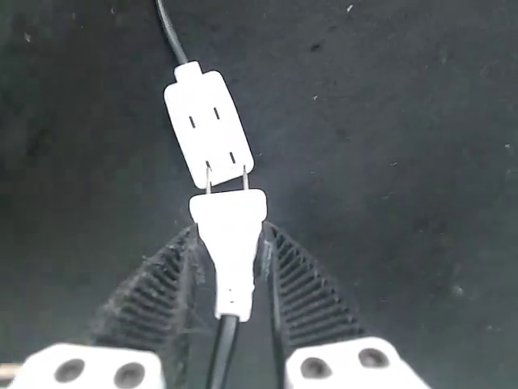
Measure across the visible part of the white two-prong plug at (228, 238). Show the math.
Real size: about 4.1 cm
Endpoints: (228, 191), (228, 314)
Size in pixels = 314 - 191 = 123 px
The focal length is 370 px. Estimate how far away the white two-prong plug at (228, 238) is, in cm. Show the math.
Depth = focal length * real size / size in pixels = 370 * 4.1 / 123 = 12.3 cm
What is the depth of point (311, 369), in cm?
7.5
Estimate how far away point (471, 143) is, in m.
0.213
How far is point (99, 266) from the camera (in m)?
0.196
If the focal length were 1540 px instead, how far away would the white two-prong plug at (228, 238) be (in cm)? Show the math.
Depth = focal length * real size / size in pixels = 1540 * 4.1 / 123 = 51.3 cm
